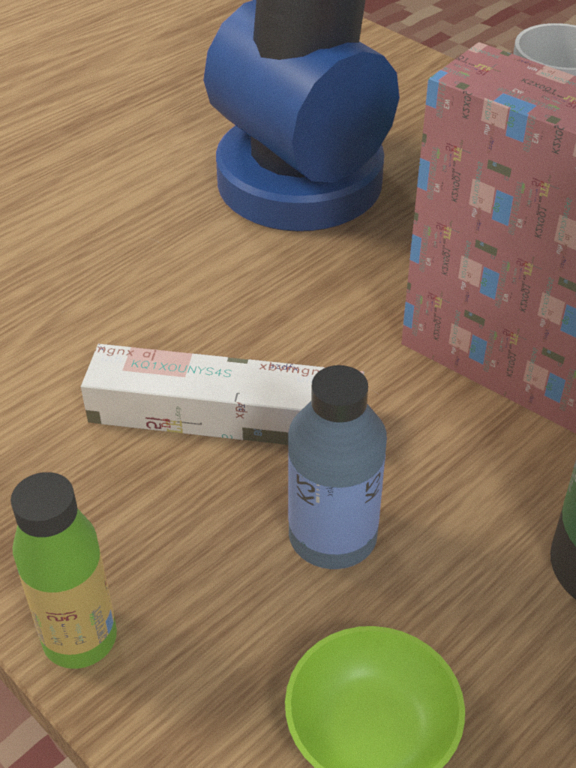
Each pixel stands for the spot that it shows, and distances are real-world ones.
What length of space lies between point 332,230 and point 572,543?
0.364m

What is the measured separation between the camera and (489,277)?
0.673 m

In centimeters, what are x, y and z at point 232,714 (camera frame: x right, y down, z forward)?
(-2.9, 17.6, 56.4)

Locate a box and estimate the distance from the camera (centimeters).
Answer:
(195,393), 68.1 centimeters

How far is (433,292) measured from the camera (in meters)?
0.713

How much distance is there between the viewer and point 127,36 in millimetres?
1092

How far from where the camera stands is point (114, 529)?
0.649 meters

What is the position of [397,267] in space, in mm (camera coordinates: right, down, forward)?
(86, -91, 827)

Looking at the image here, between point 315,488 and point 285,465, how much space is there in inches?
4.23

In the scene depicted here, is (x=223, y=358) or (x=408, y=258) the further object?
(x=408, y=258)

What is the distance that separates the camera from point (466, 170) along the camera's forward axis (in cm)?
63.5

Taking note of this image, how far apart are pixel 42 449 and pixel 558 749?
1.200 feet

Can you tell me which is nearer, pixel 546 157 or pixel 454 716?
pixel 454 716

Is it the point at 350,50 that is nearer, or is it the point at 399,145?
the point at 350,50

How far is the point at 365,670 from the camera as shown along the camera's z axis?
574 mm

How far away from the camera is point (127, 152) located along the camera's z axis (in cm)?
94.1

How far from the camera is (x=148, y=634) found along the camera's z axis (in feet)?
1.962

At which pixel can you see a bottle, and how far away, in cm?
(336, 471), 56.5 cm

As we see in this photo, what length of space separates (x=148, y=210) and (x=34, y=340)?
0.173 meters
